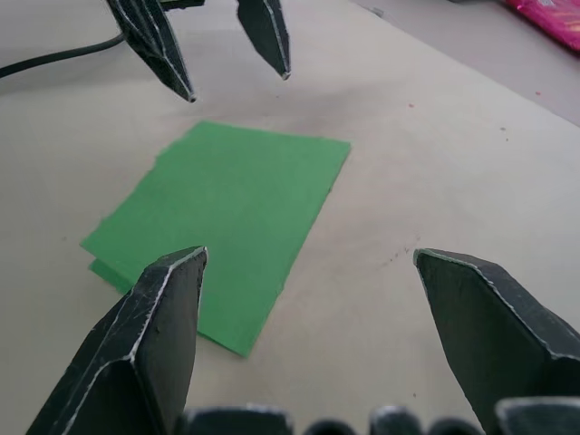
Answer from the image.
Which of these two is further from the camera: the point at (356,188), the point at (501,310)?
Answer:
the point at (356,188)
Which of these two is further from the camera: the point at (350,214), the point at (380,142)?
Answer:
the point at (380,142)
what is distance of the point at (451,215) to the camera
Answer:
19.8cm
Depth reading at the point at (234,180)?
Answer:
20.5cm
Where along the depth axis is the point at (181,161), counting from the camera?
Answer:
21.2cm
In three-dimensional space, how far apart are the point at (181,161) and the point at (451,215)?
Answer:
15.9cm
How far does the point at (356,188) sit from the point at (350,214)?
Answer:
2.1cm
